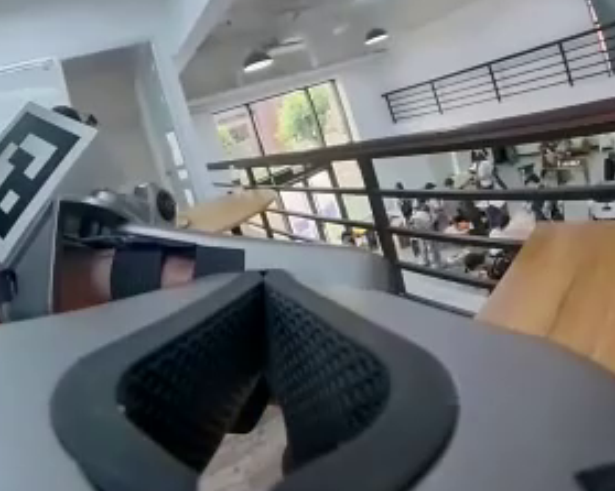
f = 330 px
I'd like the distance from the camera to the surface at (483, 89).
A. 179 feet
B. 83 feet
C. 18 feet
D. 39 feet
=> C
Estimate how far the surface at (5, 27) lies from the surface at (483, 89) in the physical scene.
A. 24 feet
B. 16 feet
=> A
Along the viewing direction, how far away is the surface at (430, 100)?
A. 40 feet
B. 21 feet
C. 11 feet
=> B
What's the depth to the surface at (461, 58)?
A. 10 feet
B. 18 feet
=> B
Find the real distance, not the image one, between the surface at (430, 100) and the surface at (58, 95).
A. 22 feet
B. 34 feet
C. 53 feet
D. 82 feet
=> A
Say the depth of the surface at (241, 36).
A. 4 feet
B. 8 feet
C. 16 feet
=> C
